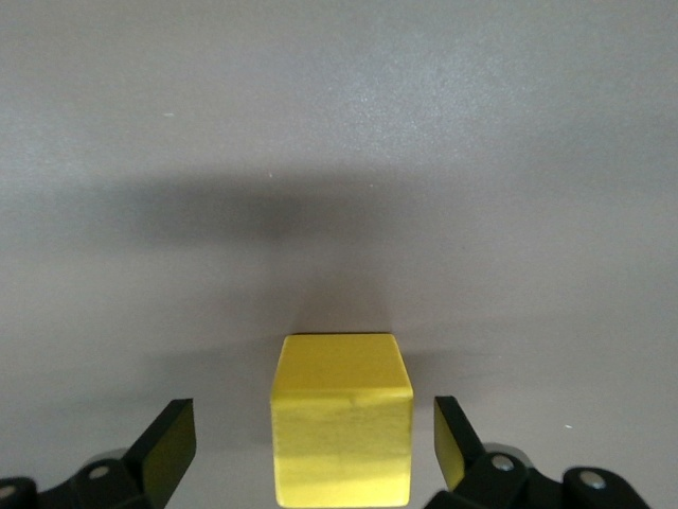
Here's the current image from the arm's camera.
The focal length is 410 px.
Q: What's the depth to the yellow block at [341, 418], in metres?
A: Around 0.143m
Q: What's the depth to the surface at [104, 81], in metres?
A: Around 0.163m
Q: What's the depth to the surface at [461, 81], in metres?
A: Around 0.161m
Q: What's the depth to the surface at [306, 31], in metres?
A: Around 0.157m
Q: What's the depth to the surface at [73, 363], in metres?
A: Around 0.194m
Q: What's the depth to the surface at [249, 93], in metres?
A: Around 0.163m
